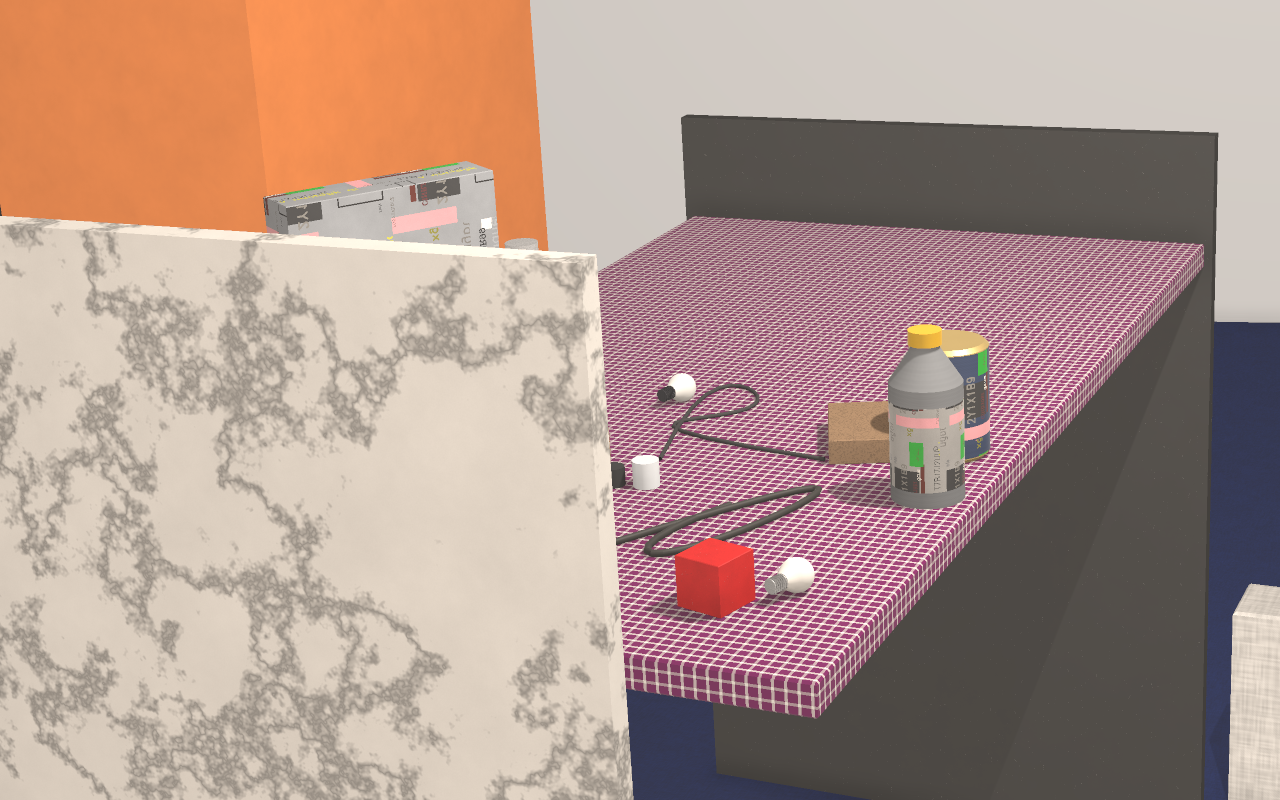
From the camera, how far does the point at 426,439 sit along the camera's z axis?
4.330 feet

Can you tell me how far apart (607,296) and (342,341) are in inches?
54.55

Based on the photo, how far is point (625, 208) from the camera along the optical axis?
5610 millimetres

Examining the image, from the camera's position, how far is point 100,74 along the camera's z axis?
2.882 m

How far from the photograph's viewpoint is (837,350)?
2439mm

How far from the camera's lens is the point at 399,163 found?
10.168 ft

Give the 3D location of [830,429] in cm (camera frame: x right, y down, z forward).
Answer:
(18.0, 2.8, 212.2)

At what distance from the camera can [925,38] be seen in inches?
208.00

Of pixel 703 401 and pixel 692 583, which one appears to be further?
pixel 703 401

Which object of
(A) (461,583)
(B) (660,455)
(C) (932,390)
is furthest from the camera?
(B) (660,455)

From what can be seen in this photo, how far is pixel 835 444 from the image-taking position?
2.094 meters

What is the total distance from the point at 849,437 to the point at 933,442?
152 mm

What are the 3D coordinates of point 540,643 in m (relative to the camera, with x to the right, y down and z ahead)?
(-0.059, 0.144, 1.330)

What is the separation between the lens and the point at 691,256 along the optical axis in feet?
9.368

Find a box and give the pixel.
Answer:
[858,432]

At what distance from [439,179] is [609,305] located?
0.653 metres

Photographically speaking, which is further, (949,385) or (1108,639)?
(1108,639)

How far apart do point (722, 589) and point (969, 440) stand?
1.305ft

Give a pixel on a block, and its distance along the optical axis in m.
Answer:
[715, 577], 1.773 m
